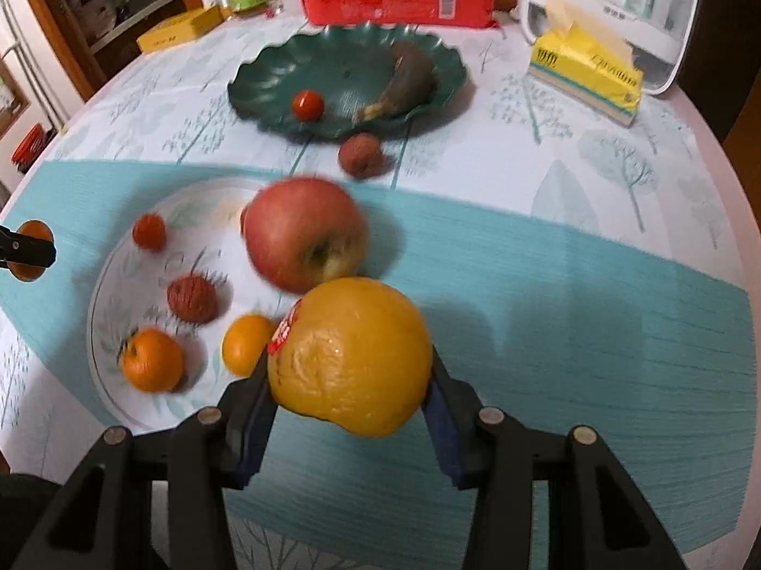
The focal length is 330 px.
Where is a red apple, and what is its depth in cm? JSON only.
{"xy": [305, 233], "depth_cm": 14.7}
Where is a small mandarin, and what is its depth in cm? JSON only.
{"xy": [153, 361], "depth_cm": 15.3}
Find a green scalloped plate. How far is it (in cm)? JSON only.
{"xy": [272, 80], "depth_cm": 31.8}
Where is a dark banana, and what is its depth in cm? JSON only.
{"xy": [405, 80], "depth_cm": 24.6}
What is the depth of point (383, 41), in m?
0.332
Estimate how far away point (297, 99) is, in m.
0.255
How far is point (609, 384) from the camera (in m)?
0.140
